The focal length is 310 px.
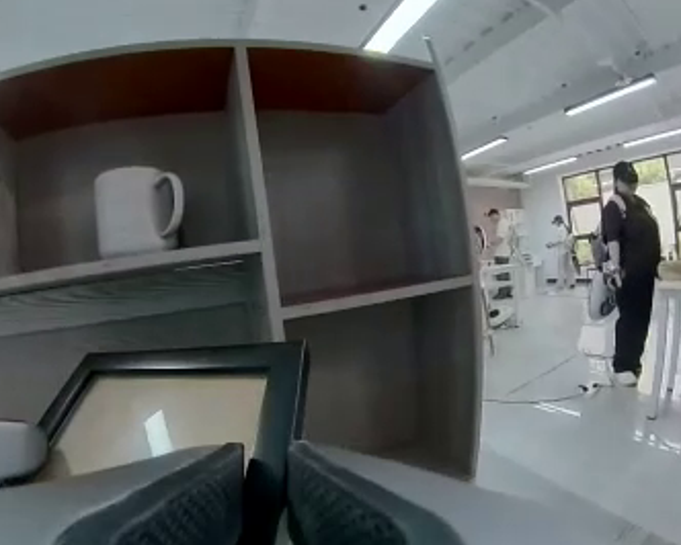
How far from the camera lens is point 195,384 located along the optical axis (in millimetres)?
126

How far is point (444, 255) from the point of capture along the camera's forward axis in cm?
42.1

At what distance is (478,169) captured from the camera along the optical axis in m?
4.661

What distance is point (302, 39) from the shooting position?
227.6 centimetres

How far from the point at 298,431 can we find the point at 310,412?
0.347 m

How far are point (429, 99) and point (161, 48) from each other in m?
0.331

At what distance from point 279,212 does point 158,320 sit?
8.59 inches

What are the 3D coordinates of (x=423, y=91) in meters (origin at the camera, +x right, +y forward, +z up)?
(0.121, 0.401, 0.246)

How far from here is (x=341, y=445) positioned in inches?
17.56

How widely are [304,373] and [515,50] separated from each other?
11.712ft

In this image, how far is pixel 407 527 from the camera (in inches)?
2.25

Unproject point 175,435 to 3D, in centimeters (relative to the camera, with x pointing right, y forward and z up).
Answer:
(-6.9, 11.1, -7.2)

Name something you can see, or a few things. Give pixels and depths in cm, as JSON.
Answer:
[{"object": "white mug", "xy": [138, 207], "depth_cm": 25.4}]

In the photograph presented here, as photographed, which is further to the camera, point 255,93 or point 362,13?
point 362,13

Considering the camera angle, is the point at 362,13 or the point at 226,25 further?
the point at 362,13

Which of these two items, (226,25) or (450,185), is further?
(226,25)

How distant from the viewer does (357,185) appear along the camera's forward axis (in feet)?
1.531

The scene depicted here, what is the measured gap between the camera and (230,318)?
38.0cm
